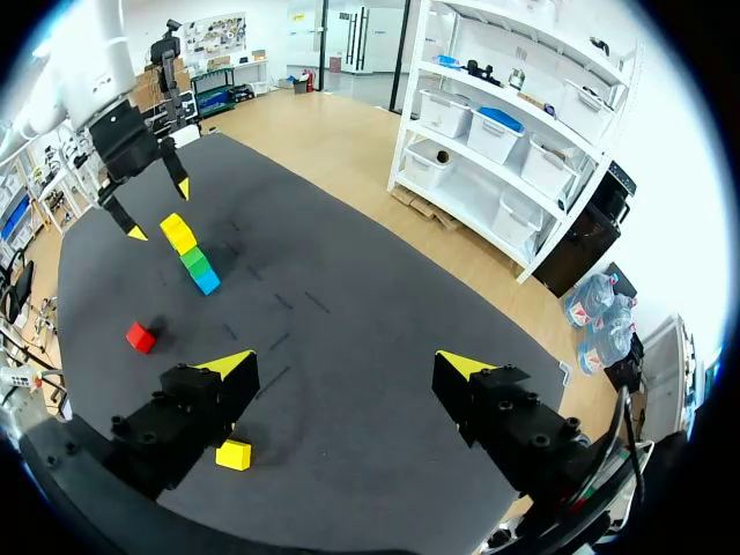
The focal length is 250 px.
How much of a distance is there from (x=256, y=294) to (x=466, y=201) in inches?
57.86

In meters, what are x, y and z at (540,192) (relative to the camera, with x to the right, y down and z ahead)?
(0.957, -0.400, 0.949)

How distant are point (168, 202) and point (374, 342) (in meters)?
0.536

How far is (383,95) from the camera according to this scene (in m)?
2.894

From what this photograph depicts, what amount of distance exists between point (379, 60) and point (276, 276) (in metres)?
3.858

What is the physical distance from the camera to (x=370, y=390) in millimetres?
262

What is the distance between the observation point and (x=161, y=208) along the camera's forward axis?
0.418 m

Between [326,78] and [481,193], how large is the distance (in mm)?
3616

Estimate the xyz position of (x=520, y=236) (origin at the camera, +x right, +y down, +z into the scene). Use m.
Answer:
(0.981, -0.197, 1.200)

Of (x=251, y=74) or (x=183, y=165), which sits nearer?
(x=183, y=165)

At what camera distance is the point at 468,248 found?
55.78 inches

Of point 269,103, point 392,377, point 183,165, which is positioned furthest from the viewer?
point 269,103

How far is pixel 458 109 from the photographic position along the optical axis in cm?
99.8

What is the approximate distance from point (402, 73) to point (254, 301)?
11.428ft

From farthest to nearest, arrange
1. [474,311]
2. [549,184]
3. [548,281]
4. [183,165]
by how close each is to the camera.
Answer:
1. [548,281]
2. [549,184]
3. [183,165]
4. [474,311]

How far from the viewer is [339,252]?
380 millimetres

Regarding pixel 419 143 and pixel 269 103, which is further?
pixel 269 103

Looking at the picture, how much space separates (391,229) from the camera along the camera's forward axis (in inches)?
57.13

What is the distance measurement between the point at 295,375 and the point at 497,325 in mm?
298

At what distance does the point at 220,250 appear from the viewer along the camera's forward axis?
1.193ft

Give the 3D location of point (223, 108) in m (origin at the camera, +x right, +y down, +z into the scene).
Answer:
(-1.832, -2.257, 2.488)

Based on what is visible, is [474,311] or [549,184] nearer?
[474,311]

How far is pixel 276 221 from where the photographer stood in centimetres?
41.1
